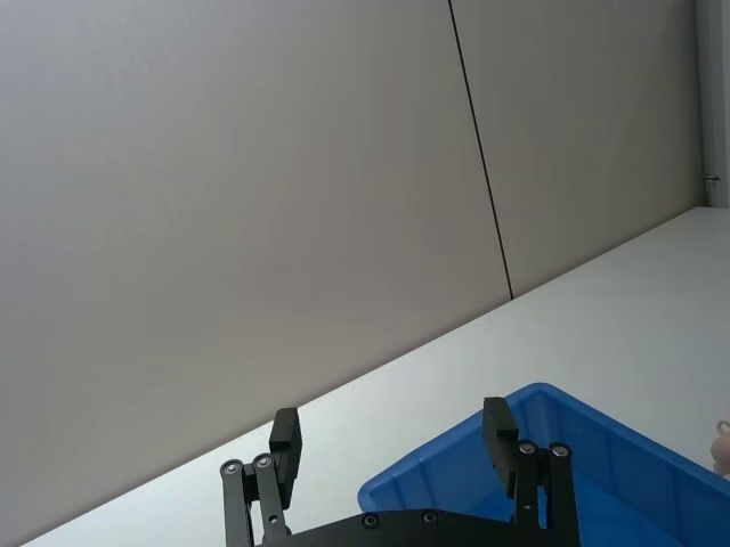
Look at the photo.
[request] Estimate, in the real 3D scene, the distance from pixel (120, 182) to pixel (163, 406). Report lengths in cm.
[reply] 24.9 cm
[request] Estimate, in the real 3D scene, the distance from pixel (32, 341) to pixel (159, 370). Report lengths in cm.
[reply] 12.1 cm
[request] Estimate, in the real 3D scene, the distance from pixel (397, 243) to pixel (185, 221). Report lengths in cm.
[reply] 25.9 cm
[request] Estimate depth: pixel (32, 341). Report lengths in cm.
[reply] 43.4 cm
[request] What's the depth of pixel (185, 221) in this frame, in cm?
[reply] 46.8 cm
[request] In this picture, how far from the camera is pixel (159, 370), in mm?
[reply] 492 mm
